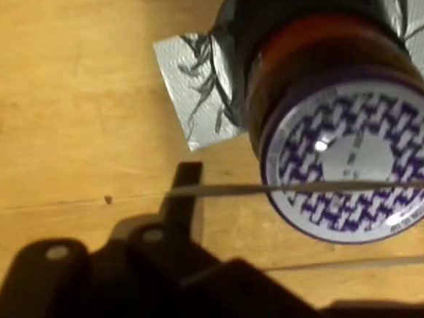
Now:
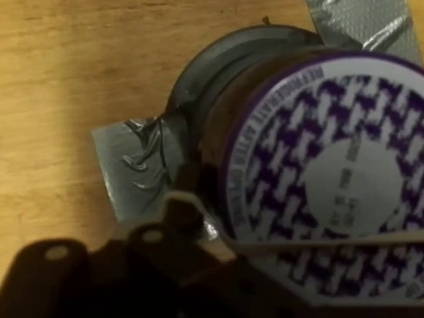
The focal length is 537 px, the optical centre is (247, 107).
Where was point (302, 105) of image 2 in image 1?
[320, 113]
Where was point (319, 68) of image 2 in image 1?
[334, 89]
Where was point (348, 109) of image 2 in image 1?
[356, 114]
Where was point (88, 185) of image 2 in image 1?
[153, 86]
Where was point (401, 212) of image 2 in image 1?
[391, 179]
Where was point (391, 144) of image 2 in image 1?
[387, 137]
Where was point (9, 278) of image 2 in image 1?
on the gripper
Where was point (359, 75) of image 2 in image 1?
[365, 92]
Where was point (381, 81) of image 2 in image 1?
[381, 96]
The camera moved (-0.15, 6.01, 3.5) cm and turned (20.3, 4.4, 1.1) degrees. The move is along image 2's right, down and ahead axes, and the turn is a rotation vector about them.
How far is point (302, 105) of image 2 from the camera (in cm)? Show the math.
In image 1: (320, 113)
Lens distortion: small
Corrected for the turn = (320, 113) rotated by (-20.3, -4.4, -1.1) degrees = (284, 311)
Parallax in y = 311 - 105 = 206 px
Pixels from centre = 311 - 107 = 204 px
Depth = (focal length × move down - pixels from centre × move ahead) / parallax = (537 × 6.01 - 204 × 3.5) / 206 = (3227.37 - 714) / 206 = 2513.37 / 206 = 12.2 cm
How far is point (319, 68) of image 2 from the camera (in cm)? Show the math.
In image 1: (334, 89)
Lens distortion: small
Corrected for the turn = (334, 89) rotated by (-20.3, -4.4, -1.1) degrees = (297, 283)
Parallax in y = 283 - 68 = 215 px
Pixels from centre = 283 - 107 = 176 px
Depth = (focal length × move down - pixels from centre × move ahead) / parallax = (537 × 6.01 - 176 × 3.5) / 215 = (3227.37 - 616) / 215 = 2611.37 / 215 = 12.1 cm
